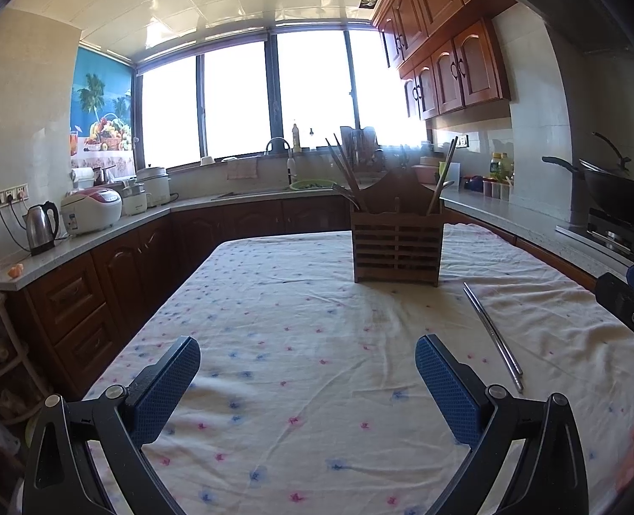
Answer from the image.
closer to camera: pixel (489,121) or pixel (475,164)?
Pixel (489,121), by the look of it.
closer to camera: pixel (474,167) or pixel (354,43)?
Pixel (474,167), by the look of it.
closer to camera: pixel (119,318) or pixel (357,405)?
Pixel (357,405), by the look of it.
